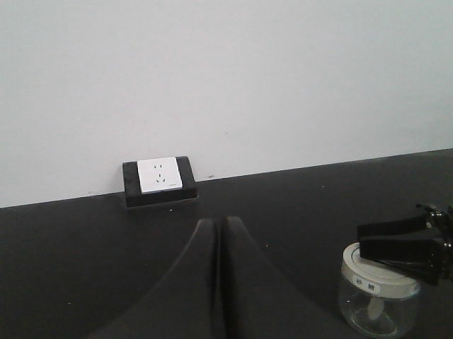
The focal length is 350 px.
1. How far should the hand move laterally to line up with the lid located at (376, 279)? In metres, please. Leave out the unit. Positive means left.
-0.164
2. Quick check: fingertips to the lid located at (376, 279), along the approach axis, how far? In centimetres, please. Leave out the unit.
18.4
